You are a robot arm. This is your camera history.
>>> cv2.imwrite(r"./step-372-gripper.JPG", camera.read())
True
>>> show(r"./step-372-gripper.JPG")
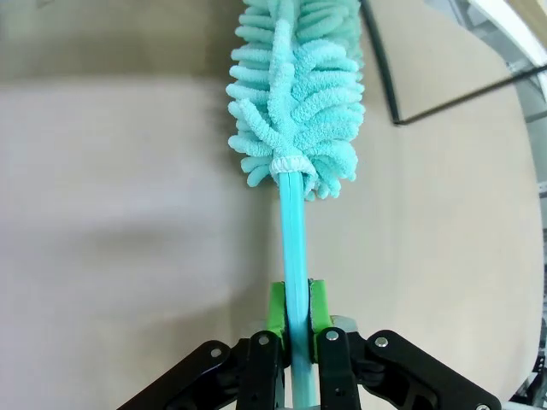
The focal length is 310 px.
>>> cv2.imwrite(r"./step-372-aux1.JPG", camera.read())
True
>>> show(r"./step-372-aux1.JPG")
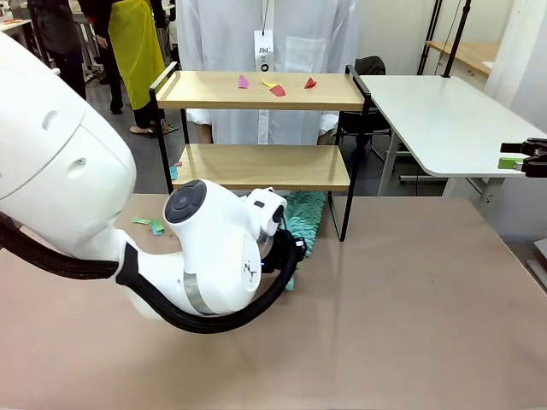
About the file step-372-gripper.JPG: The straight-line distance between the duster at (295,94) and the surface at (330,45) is 31 mm.
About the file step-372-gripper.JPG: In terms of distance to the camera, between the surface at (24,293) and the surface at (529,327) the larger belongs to the surface at (529,327).
